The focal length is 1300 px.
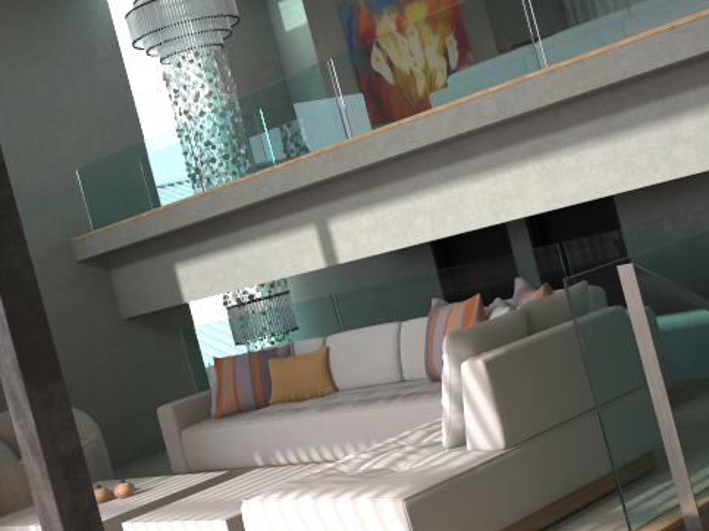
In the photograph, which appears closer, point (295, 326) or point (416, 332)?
point (416, 332)

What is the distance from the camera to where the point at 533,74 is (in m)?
7.16

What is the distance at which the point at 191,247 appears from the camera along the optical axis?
10262 millimetres

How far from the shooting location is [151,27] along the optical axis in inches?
444

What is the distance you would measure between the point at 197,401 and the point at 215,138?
2016 mm

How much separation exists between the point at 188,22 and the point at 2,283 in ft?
26.6

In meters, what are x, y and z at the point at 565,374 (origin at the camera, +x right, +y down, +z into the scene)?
(0.87, 0.45, 5.36)

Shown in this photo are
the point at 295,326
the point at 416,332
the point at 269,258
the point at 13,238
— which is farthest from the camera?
the point at 295,326

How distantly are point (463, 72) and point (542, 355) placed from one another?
294cm

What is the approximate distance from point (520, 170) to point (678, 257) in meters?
2.50

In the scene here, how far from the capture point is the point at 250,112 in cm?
929

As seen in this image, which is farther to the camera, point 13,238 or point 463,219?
point 463,219

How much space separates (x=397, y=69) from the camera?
818 cm

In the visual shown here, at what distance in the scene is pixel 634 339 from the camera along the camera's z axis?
504 cm

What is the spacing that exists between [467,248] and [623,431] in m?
5.77

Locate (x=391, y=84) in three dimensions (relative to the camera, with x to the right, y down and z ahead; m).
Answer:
(0.23, -1.15, 8.24)

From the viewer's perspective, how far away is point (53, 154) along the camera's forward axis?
36.2ft

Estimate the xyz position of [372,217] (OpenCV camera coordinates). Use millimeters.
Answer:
(119, -321, 8735)

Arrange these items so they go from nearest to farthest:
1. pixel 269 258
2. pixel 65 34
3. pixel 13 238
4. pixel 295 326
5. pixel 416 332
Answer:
pixel 13 238 < pixel 416 332 < pixel 269 258 < pixel 295 326 < pixel 65 34

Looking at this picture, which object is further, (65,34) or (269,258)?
(65,34)

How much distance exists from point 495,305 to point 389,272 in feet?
12.6

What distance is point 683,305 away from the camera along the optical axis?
5.29 metres

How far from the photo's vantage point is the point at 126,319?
36.8 feet
